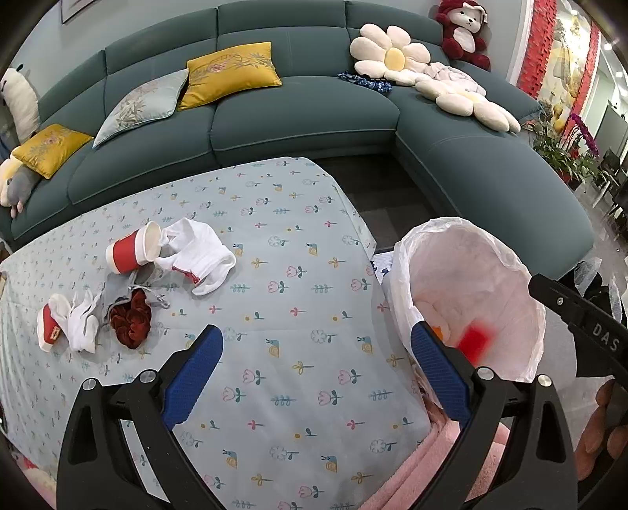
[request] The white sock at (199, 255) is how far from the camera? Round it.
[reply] The white sock at (199, 255) sits about 11 in away.
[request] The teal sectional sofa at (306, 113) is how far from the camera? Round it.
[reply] The teal sectional sofa at (306, 113) sits about 28 in away.
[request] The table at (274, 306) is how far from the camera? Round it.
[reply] The table at (274, 306) sits about 10 in away.
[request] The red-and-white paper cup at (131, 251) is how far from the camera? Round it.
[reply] The red-and-white paper cup at (131, 251) sits about 10 in away.
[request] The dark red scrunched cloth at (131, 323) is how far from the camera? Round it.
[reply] The dark red scrunched cloth at (131, 323) sits about 9 in away.
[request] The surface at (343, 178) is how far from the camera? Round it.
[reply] The surface at (343, 178) sits about 43 in away.
